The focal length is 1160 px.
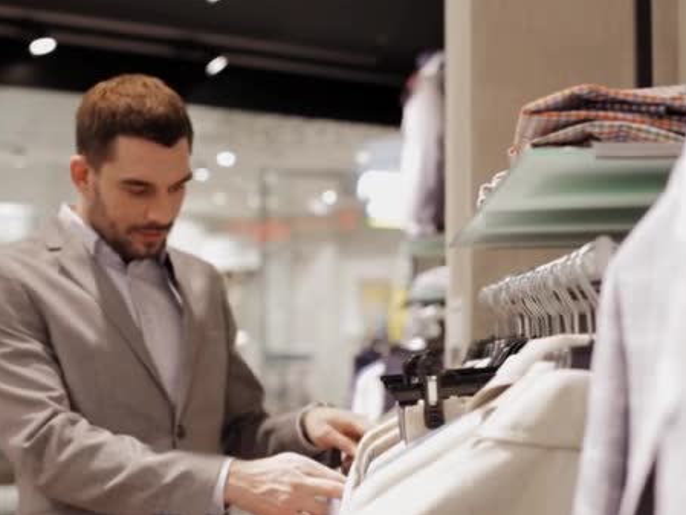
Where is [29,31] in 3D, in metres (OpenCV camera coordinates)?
(-1.55, -1.12, 5.72)

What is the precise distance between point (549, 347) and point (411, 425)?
32cm

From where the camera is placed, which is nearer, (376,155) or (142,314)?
(142,314)

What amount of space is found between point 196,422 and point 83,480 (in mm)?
307

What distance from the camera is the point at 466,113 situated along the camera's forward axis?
2587mm

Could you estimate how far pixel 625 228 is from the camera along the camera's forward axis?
79.0 inches

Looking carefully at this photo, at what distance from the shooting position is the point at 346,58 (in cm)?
647

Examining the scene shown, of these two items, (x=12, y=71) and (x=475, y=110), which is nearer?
(x=475, y=110)

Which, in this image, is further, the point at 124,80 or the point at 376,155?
the point at 376,155

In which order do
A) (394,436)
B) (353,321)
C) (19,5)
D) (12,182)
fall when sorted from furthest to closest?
1. (353,321)
2. (12,182)
3. (19,5)
4. (394,436)

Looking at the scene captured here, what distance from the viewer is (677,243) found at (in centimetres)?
82

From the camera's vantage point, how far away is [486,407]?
46.3 inches

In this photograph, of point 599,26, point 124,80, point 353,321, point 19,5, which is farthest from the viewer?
point 353,321

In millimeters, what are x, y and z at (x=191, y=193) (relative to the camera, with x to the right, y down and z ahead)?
(-964, -409, 7388)

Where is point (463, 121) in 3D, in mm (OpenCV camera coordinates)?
(273, -308, 2626)

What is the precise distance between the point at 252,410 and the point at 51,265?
0.51 metres

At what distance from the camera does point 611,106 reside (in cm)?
143

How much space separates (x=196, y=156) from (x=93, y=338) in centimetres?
508

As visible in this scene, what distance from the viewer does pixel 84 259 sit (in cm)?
211

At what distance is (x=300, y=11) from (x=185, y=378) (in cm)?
375

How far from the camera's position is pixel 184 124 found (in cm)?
213

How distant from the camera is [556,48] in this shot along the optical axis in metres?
2.51

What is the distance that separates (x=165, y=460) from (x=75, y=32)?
4.36 m
